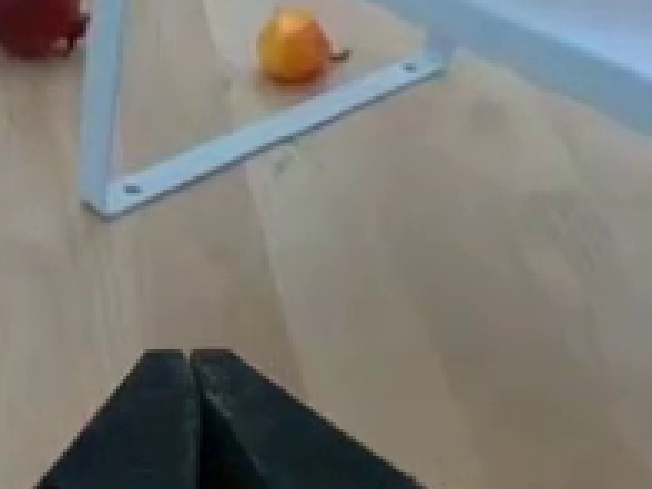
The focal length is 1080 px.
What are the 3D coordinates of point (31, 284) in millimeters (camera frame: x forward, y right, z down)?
(346, -97, 14)

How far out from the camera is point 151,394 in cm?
9.2

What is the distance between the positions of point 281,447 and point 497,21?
18.2 centimetres

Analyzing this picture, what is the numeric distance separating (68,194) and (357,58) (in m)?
0.181

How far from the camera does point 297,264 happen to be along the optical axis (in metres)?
0.383

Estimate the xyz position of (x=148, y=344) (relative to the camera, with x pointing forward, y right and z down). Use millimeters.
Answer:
(335, -56, 32)

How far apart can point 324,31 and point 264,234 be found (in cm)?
17.2

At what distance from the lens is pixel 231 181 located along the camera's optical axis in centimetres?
41.6

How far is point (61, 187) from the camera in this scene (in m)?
0.391

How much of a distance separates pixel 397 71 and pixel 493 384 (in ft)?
0.637

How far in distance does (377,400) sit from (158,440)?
0.853 feet

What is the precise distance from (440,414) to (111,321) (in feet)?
0.342

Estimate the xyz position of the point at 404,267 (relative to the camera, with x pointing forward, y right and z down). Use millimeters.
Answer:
(394, 25, 8)

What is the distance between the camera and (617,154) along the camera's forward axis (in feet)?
1.600

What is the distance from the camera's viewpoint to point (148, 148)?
0.422m

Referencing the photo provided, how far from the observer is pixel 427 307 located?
14.96 inches

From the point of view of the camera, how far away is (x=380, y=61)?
51.7 centimetres

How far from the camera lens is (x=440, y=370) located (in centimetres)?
35.6

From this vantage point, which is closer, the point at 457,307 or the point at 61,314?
the point at 61,314
